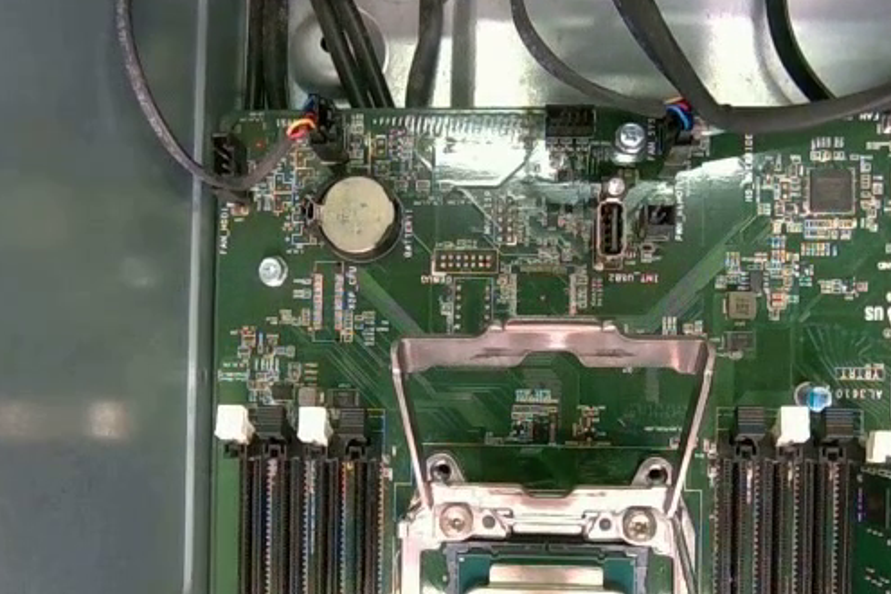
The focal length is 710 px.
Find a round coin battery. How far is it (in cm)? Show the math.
Pixel: (359, 216)
Endpoints: (360, 175), (360, 261)
Span in pixels = 261 - 175 = 86 px
Actual span ≈ 2.2 cm
Distance = focal length · actual span / span in pixels = 710 · 2.2 / 86 = 18.2 cm
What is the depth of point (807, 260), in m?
0.18
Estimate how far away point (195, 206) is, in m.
0.18
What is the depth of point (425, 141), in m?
0.19
